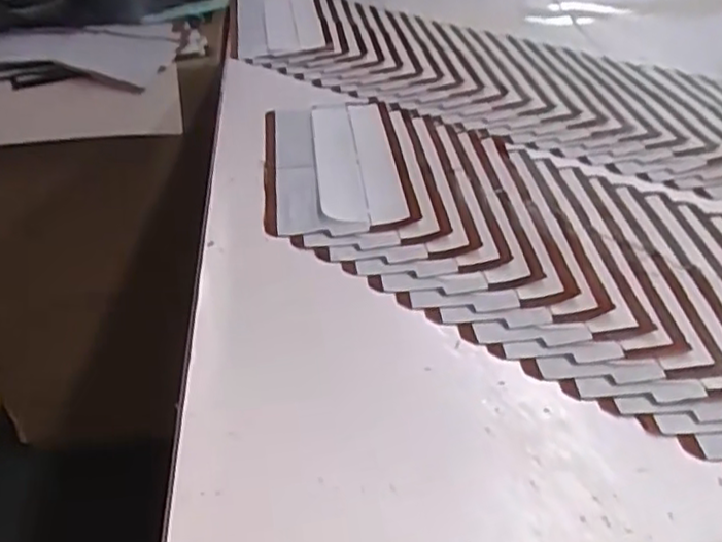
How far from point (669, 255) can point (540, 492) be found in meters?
0.235

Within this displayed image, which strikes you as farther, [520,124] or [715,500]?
[520,124]

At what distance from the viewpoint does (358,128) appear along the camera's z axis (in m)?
0.710

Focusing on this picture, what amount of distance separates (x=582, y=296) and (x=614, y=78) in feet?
1.279

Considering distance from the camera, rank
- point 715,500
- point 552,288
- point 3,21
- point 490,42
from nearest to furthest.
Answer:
point 715,500 < point 552,288 < point 490,42 < point 3,21

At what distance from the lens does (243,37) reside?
0.997m

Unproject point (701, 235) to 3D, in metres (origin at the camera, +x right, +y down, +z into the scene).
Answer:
(0.264, -0.027, 0.551)

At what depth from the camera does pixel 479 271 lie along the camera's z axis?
20.53 inches

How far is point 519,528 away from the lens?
365mm

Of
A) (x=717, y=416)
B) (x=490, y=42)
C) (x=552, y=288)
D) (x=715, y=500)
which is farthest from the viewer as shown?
(x=490, y=42)

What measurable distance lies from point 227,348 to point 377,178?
0.226 meters

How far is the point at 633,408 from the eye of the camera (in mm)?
426

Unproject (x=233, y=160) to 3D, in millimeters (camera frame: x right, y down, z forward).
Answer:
(-125, -109, 703)

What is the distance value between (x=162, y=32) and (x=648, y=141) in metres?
0.688

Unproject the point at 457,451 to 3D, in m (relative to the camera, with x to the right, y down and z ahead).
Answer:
(0.055, 0.103, 0.406)

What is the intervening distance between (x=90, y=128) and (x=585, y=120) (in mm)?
586

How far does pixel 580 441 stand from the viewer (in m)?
0.411

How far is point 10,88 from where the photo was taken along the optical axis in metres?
0.920

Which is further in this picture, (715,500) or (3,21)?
(3,21)

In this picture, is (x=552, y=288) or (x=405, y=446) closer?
(x=405, y=446)

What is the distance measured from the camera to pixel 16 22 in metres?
1.046

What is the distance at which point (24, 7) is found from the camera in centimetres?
102.1

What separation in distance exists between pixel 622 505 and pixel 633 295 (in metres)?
0.166
